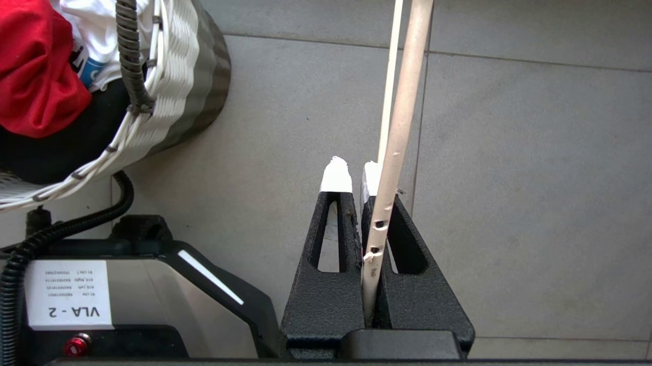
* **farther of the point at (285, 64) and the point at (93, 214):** the point at (285, 64)
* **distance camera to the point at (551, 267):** 737 mm
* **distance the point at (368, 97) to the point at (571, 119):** 432 mm
